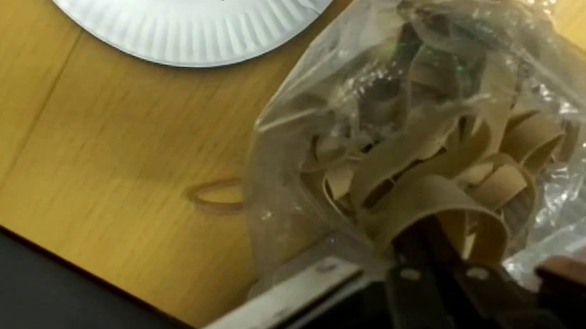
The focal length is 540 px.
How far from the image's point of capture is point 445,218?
157 mm

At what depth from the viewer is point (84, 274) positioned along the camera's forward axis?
0.465 meters

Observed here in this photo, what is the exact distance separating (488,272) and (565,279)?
1.7cm

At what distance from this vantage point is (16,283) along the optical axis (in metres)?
0.446

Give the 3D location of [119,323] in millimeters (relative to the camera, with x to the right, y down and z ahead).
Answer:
(-148, 137, 466)

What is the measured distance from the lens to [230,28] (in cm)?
36.1

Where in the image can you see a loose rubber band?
[213,196]

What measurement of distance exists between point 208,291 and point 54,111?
0.602ft

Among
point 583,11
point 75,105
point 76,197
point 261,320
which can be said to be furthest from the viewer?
point 76,197

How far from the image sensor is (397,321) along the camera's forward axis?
0.107 meters

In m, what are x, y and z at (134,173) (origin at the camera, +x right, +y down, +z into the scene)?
(-0.119, 0.007, 0.418)

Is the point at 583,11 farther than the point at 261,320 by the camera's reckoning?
Yes

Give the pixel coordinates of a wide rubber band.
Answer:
[434, 200]

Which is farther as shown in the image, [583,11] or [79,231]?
[79,231]

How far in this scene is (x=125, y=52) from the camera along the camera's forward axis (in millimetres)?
368

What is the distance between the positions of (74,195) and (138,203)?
0.049 metres

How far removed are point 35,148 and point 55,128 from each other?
0.024m

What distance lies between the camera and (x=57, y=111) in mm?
402

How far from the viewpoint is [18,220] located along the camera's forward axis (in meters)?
0.440
